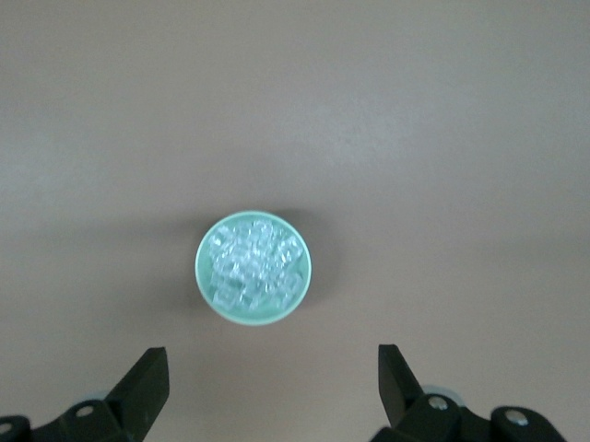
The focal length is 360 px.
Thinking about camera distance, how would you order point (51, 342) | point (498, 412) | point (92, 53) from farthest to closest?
1. point (51, 342)
2. point (92, 53)
3. point (498, 412)

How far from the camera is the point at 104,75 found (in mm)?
431

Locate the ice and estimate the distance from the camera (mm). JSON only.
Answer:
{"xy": [253, 263], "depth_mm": 425}

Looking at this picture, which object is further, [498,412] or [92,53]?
[92,53]

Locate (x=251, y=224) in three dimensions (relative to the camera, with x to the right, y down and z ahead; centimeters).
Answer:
(-5.3, 0.2, 41.7)

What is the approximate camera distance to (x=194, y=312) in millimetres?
475

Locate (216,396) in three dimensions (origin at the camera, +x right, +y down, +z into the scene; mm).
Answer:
(-112, 242, 492)

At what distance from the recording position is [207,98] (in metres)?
0.435

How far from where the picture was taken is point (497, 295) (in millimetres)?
471

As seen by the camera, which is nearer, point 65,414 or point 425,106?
point 65,414

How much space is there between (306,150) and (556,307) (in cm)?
39.3

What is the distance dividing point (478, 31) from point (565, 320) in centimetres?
39.3

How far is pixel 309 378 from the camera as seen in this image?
0.488 m

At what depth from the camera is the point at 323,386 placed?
1.607ft

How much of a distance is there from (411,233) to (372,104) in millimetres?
169

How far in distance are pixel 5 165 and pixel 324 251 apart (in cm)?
42.0

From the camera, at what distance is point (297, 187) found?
17.74 inches

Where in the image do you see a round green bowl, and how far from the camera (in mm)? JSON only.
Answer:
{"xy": [205, 276], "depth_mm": 422}

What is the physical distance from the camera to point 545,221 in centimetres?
45.6
